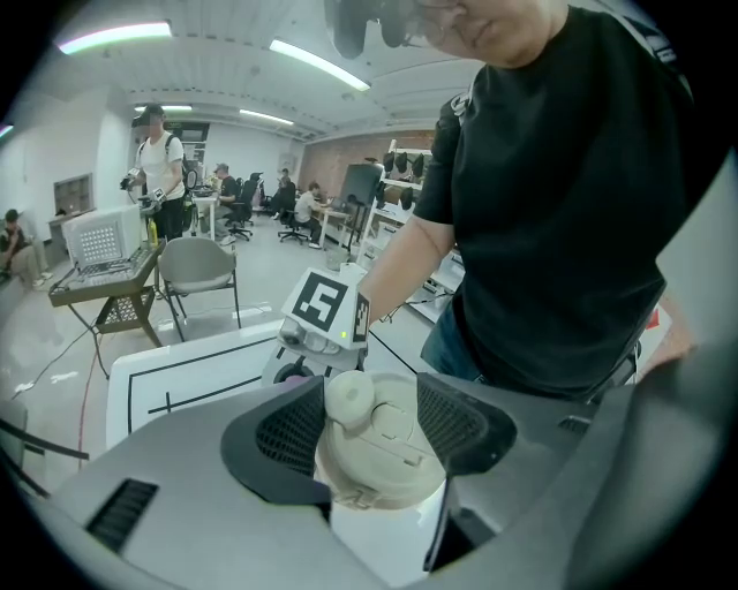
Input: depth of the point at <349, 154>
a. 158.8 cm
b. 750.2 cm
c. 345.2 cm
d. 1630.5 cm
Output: c. 345.2 cm
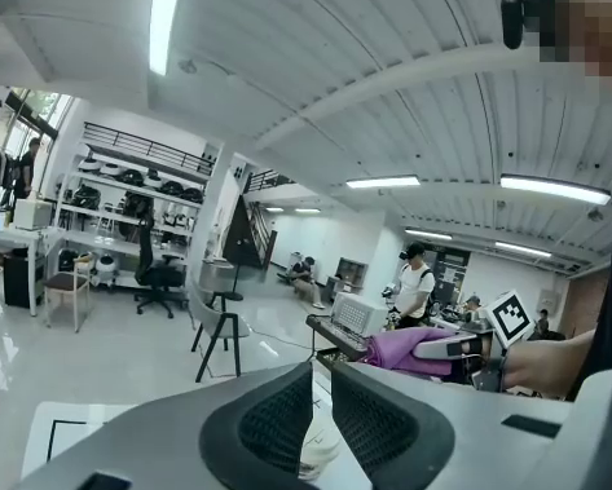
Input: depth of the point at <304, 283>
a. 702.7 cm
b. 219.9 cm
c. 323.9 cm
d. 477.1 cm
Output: d. 477.1 cm
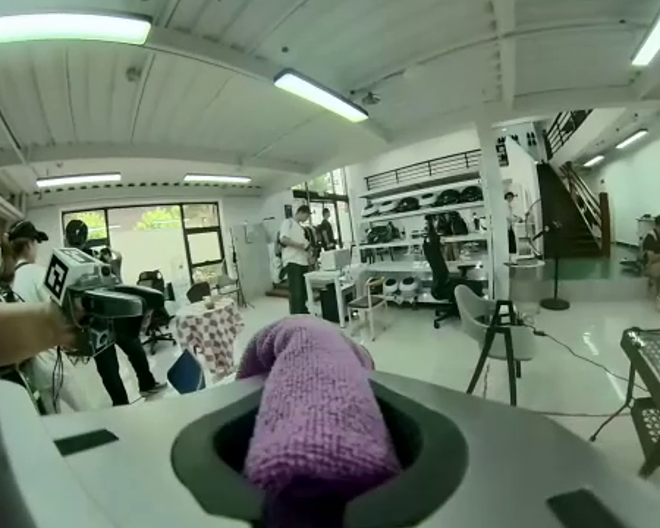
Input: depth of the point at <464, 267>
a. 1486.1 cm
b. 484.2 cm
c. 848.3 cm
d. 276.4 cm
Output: d. 276.4 cm
